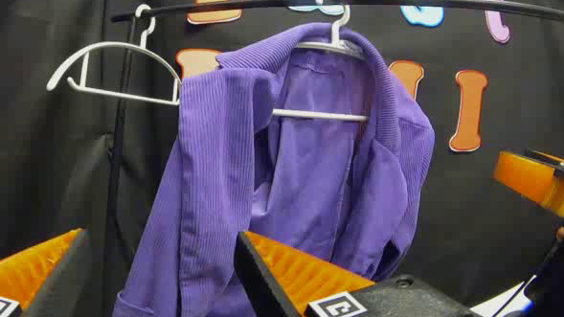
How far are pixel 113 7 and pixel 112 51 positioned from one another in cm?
18.5

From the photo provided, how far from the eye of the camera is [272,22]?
0.843m

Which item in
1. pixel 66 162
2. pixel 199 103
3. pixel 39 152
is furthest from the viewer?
pixel 66 162

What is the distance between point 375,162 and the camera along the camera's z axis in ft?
1.339

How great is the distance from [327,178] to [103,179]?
30.50 inches

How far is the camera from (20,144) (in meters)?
0.487

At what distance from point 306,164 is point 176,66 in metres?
0.653

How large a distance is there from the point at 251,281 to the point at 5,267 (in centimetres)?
10.1

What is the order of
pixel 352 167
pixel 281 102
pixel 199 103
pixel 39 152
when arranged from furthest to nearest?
1. pixel 39 152
2. pixel 352 167
3. pixel 281 102
4. pixel 199 103

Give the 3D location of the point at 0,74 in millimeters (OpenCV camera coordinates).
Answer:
(-538, -163, 385)

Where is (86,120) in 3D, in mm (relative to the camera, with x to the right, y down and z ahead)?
(-589, -115, 787)

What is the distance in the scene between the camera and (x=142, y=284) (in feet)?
0.960

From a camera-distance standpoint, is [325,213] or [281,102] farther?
[325,213]

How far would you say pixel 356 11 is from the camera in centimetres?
85.2

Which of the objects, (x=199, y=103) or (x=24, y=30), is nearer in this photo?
(x=199, y=103)

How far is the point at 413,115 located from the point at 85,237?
1.404ft

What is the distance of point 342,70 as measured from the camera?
15.82 inches

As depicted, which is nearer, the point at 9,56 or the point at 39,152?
the point at 9,56

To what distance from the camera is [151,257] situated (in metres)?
0.289

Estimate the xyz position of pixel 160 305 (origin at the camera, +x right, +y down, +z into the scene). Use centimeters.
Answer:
(-11.2, 19.4, 29.2)

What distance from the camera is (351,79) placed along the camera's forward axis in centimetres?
41.2

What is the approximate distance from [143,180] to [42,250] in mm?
941

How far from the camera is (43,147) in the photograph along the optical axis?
0.579 metres
